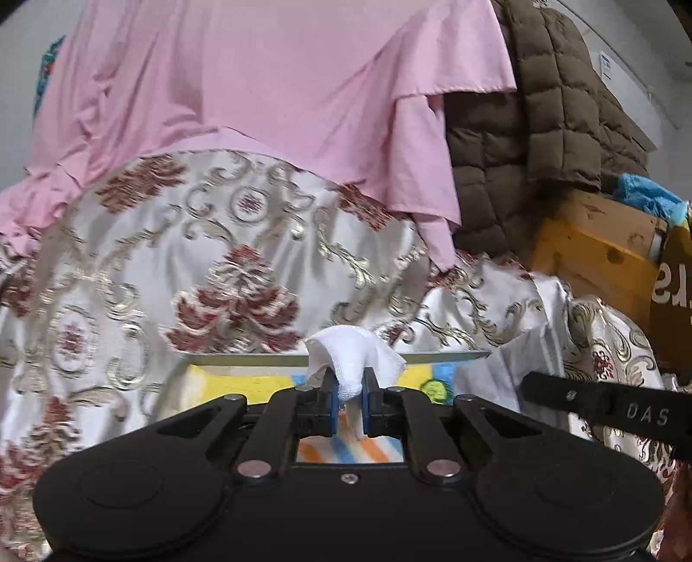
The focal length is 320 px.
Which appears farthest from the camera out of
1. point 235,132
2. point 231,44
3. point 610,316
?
point 231,44

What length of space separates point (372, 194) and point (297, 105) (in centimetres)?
32.3

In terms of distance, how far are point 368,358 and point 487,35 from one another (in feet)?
2.263

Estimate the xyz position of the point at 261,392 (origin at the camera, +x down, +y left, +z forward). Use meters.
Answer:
(0.097, 0.091, 0.315)

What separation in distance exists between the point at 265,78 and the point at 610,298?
0.879 m

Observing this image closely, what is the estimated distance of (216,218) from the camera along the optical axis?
40.4 cm

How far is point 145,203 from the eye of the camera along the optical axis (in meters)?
0.377

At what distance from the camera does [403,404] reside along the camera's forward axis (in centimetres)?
9.6

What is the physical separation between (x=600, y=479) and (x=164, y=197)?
50.5cm

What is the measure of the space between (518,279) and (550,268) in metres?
0.143

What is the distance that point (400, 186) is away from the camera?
1.826 ft

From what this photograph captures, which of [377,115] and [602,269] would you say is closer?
[602,269]

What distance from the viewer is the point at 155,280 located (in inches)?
13.10

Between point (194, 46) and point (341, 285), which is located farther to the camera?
point (194, 46)

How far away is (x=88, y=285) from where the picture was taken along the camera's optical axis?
0.950 feet

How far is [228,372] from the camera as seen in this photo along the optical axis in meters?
0.327

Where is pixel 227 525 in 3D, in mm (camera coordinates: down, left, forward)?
(39, 21, 42)

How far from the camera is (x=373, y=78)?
28.13 inches

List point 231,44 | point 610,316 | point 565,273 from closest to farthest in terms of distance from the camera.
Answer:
point 610,316, point 565,273, point 231,44

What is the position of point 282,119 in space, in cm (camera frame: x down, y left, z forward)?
(-44.4, 16.9, 70.7)

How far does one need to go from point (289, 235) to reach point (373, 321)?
0.158 meters

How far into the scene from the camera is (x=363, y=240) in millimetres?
454

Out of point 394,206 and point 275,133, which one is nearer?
point 394,206
